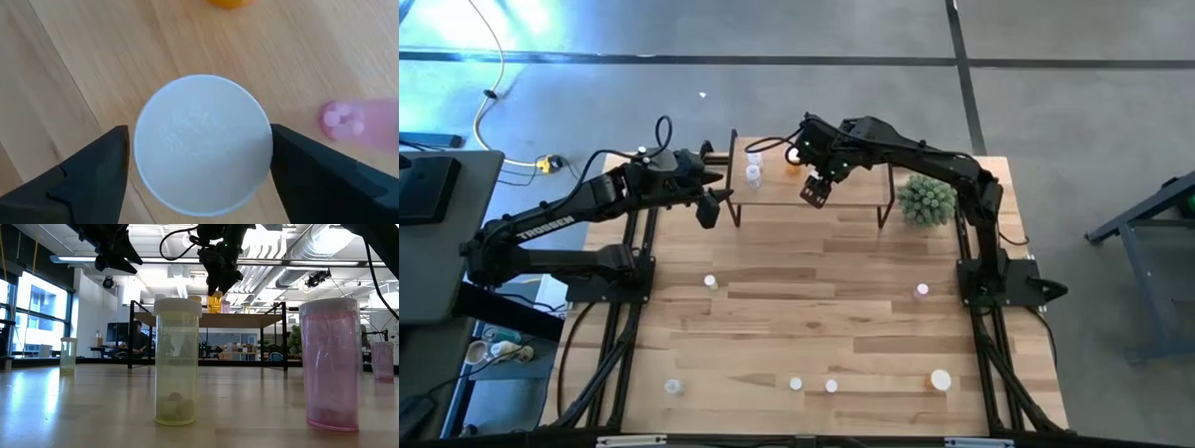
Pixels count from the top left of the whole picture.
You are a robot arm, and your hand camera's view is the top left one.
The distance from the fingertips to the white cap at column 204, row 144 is 32 mm.
